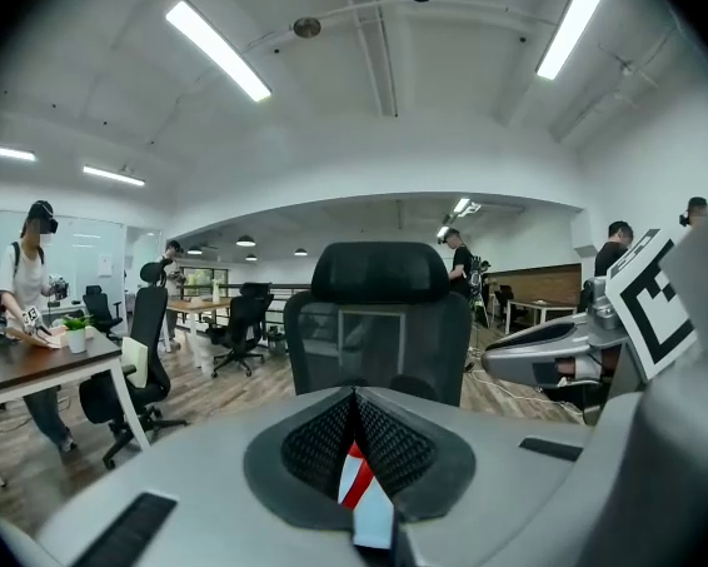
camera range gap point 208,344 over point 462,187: 56 cm.
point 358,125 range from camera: 230 cm.
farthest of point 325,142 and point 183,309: Point 325,142.
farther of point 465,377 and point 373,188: Point 373,188.
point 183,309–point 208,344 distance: 111 cm.
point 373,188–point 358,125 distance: 108 cm.
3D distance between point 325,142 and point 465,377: 361 cm.
